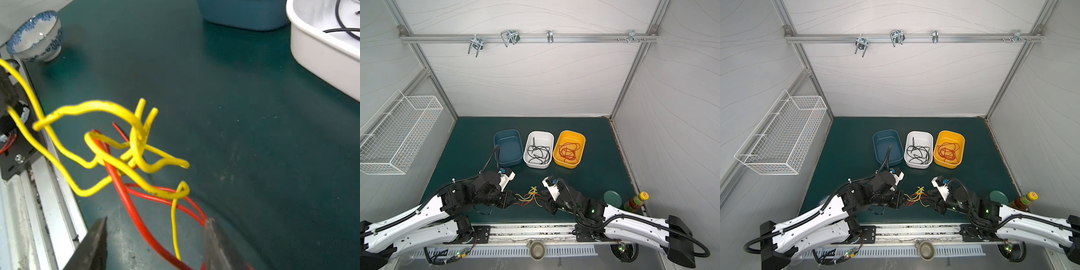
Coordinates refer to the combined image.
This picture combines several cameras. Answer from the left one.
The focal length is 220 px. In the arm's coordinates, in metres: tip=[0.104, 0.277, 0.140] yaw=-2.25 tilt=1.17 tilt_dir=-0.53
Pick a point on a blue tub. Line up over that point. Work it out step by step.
Blue tub: at (237, 8)
Going straight down, the gripper lands at: (202, 262)
Gap right in the picture: about 0.091 m
Gap up in the picture: about 0.252 m
Picture right, in the arm's axes = (cos(yaw), sin(yaw)) = (cos(-2.25), sin(-2.25)) = (-0.628, -0.778)
Picture up, in the arm's axes = (-sin(yaw), cos(yaw)) = (0.778, -0.628)
Move = gap right * picture right + gap up * picture up = 0.091 * (-0.628, -0.778) + 0.252 * (0.778, -0.628) = (0.139, -0.229) m
New position = tip + move = (0.104, 0.277) + (0.139, -0.229) = (0.243, 0.048) m
Distance to move = sqrt(0.139^2 + (-0.229)^2) = 0.268 m
Lined up before the move (within 0.02 m)? 0.268 >= 0.02, so no
